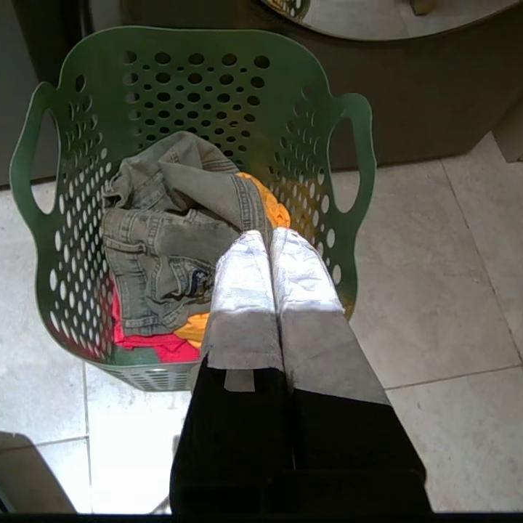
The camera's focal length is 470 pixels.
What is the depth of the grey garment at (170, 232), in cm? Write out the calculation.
Physical size ≈ 21.2 cm
Edges: (110, 266), (255, 186)
Apparent size = √((255 − 110)² + (266 − 186)²) = 166 px
Distance from the camera = focal length × physical size / apparent size = 470 × 21.2 / 166 = 60.0 cm
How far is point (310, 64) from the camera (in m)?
0.534
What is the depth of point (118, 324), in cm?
64.8
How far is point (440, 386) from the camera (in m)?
0.704
